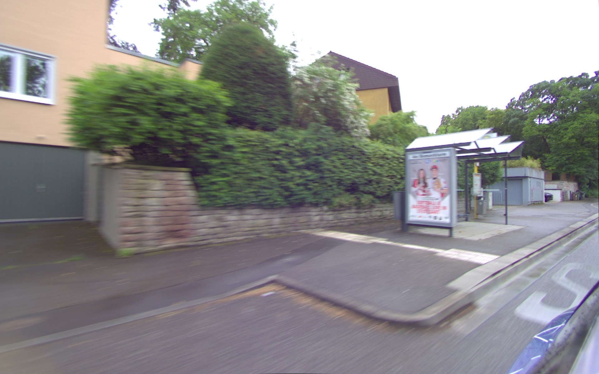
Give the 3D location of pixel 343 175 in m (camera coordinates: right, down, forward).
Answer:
(1.52, -0.23, 9.78)

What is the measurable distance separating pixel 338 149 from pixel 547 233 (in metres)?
6.22

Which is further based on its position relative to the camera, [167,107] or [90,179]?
[90,179]

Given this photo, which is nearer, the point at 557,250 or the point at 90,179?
the point at 557,250

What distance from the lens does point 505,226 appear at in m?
10.0

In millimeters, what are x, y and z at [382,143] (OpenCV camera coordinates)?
(3596, -1582, 12853)

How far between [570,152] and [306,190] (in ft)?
168

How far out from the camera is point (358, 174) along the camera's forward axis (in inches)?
398

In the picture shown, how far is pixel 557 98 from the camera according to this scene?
148ft

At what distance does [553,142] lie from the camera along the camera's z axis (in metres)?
47.8

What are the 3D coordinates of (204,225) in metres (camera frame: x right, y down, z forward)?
(-2.07, 0.91, 7.04)

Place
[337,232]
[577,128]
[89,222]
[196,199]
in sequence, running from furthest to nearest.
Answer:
[577,128]
[89,222]
[337,232]
[196,199]

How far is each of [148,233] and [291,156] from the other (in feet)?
13.1

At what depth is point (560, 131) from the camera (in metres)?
42.5

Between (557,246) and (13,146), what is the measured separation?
47.1 feet

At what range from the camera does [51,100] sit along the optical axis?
30.4 ft

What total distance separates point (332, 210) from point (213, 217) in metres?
4.06

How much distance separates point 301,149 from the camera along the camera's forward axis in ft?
28.2

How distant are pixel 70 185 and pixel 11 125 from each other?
83.8 inches

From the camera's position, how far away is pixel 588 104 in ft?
133

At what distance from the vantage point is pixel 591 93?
40.4 meters

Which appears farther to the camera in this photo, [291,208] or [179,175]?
[291,208]

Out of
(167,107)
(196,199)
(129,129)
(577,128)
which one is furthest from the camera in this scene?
(577,128)
